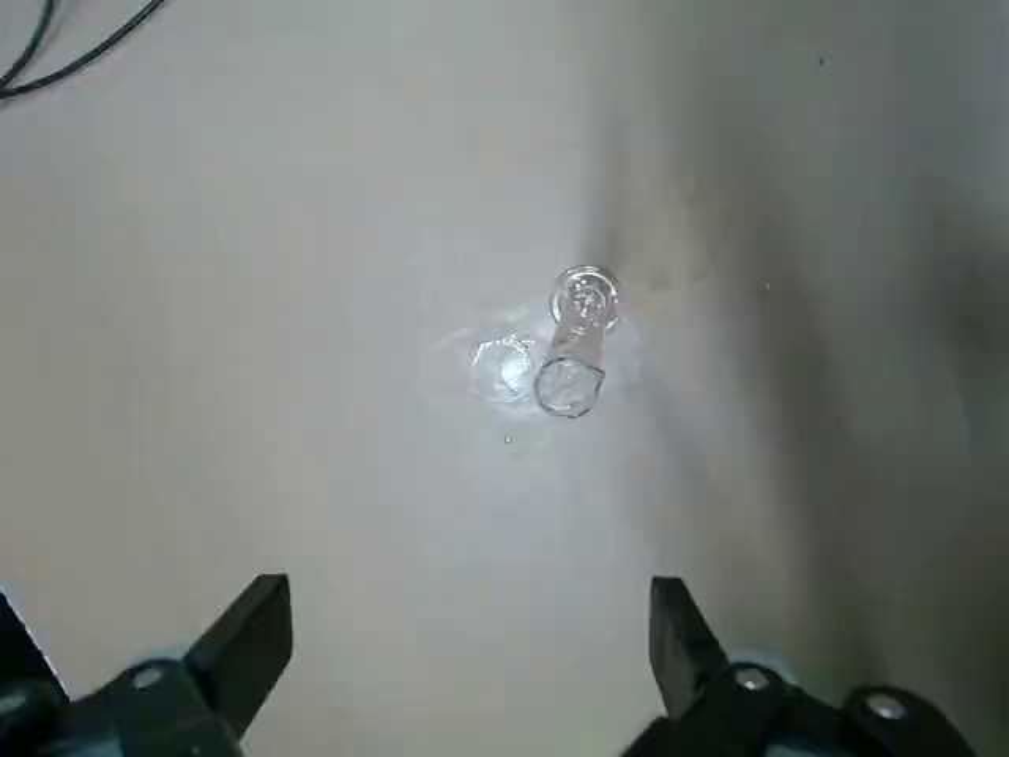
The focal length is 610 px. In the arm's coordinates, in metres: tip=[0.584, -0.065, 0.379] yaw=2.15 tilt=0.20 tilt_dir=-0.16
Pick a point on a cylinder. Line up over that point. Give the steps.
Cylinder: pixel (576, 339)
Going straight down, the gripper lands at: (565, 326)
Gap right in the picture ≈ 0.009 m
Gap up in the picture ≈ -0.010 m
Picture right, in the arm's axes = (cos(yaw), sin(yaw)) = (cos(2.15), sin(2.15)) = (-0.547, 0.837)
Picture up, in the arm's axes = (-sin(yaw), cos(yaw)) = (-0.837, -0.547)
Move = gap right × picture right + gap up × picture up = 0.009 × (-0.547, 0.837) + (-0.010) × (-0.837, -0.547) = (0.003, 0.013) m
Target = tip + move = (0.584, -0.065) + (0.003, 0.013) = (0.587, -0.052) m
Distance to move = √(0.003² + 0.013²) = 0.013 m
Lined up already (within 0.02 m)? 0.013 < 0.02, so yes
